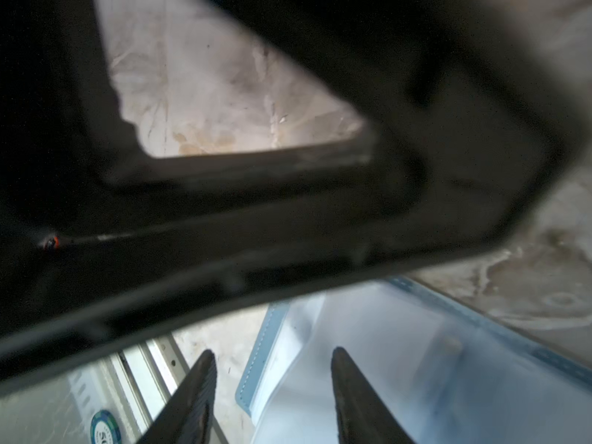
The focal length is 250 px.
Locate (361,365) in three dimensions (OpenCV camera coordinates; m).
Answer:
(0.028, 0.058, 0.112)

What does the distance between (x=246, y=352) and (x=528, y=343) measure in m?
0.129

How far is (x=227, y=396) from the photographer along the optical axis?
15.3cm

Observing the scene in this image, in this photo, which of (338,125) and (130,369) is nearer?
(338,125)

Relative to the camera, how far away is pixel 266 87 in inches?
5.83

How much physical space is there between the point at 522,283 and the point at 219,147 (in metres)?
0.163

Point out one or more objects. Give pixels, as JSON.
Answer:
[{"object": "sleeve", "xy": [405, 356]}]

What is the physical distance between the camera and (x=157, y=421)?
0.197ft

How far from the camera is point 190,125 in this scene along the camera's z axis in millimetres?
171

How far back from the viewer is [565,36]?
100mm

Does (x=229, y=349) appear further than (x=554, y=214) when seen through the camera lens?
Yes

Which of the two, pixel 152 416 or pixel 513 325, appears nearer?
pixel 513 325

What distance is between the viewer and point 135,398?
187mm

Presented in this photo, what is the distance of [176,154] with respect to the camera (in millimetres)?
176

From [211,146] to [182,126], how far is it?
3.3 centimetres

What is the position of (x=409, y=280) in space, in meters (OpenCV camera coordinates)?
(0.049, 0.024, 0.115)

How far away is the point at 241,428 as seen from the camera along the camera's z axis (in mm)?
149

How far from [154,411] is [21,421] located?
23.8 centimetres
